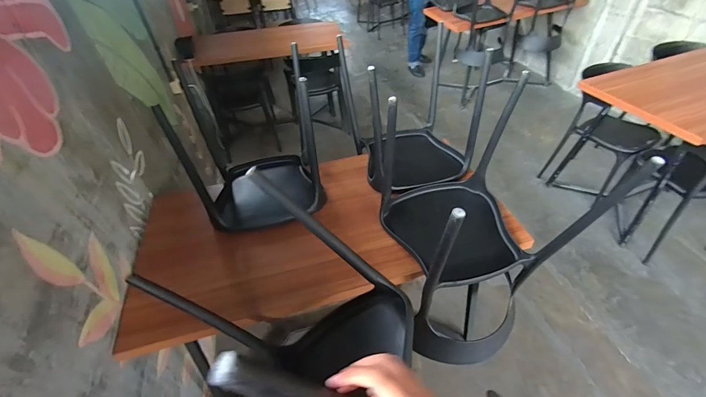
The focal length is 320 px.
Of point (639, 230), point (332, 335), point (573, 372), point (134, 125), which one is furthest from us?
point (639, 230)

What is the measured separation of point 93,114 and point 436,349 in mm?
1314

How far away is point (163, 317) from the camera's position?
3.281 feet

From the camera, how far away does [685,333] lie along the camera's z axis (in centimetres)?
152.9

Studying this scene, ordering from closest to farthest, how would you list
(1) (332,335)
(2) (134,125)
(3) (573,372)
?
(1) (332,335) → (2) (134,125) → (3) (573,372)

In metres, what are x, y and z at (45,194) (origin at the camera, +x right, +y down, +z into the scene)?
(-0.712, -0.009, 0.747)

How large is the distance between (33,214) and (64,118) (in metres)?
0.37

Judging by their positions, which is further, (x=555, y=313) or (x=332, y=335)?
(x=555, y=313)

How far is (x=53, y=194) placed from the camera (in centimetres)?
77.2

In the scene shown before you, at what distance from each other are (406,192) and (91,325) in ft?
3.09

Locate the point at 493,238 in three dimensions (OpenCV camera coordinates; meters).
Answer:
(0.467, 0.131, 1.072)

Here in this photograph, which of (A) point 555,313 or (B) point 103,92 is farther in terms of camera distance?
(A) point 555,313

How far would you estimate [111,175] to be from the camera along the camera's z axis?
1.06 m

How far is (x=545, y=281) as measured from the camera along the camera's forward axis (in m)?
1.73

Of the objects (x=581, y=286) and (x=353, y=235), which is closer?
(x=353, y=235)

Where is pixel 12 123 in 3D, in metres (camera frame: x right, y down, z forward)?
(-0.752, -0.166, 0.713)

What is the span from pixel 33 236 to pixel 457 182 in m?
1.14

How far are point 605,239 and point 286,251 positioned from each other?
191.2 cm

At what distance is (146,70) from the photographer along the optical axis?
5.449 feet

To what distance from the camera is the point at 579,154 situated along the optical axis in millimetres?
2387

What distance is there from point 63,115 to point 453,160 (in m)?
1.28

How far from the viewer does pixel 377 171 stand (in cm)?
112.9

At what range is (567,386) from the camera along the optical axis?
1398 mm
